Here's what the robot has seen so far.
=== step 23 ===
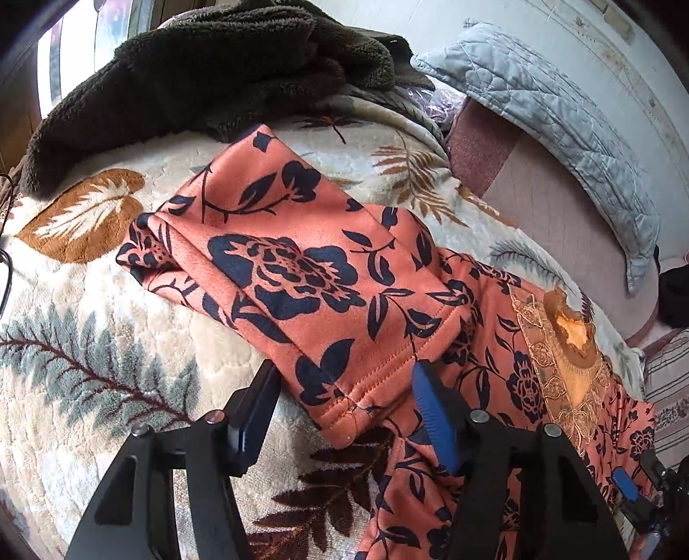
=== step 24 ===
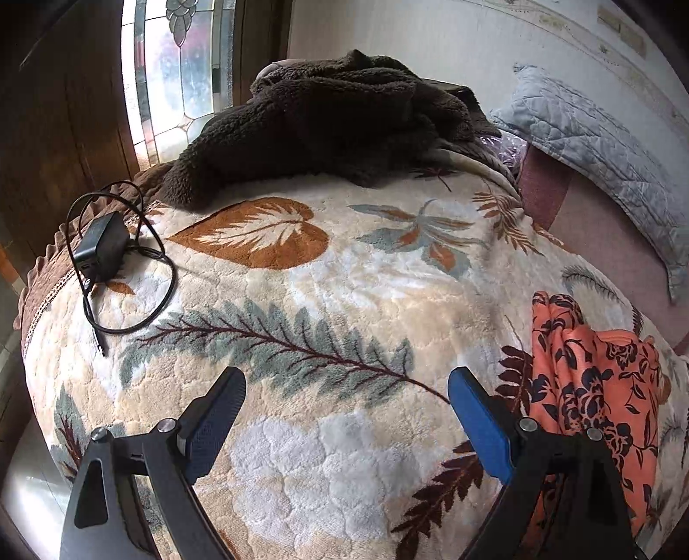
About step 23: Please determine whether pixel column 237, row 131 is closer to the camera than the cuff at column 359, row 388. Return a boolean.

false

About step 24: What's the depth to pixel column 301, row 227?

27.0 centimeters

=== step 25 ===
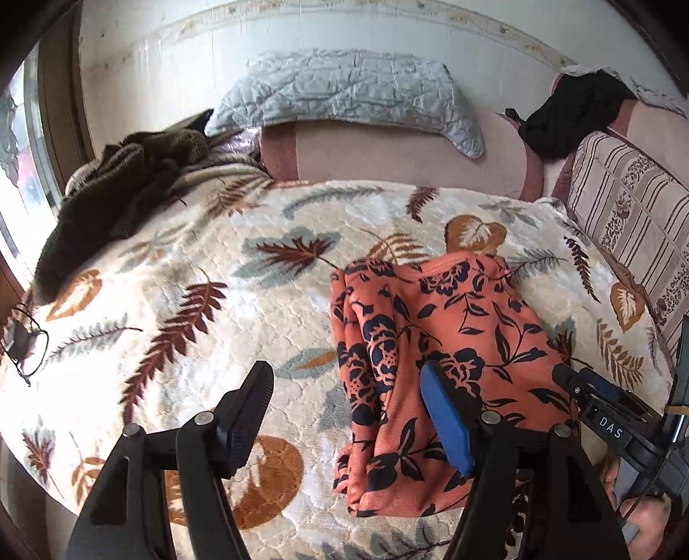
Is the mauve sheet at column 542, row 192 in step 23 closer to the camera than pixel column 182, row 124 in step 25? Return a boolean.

true

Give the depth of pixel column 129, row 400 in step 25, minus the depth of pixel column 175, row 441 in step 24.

13.2 centimeters

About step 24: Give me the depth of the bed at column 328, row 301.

21.5 centimeters

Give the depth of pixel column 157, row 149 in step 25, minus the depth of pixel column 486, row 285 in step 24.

23.3 centimeters

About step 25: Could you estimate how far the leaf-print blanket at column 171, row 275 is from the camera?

31.7 centimeters

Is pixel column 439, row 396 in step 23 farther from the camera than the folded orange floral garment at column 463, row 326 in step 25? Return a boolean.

false

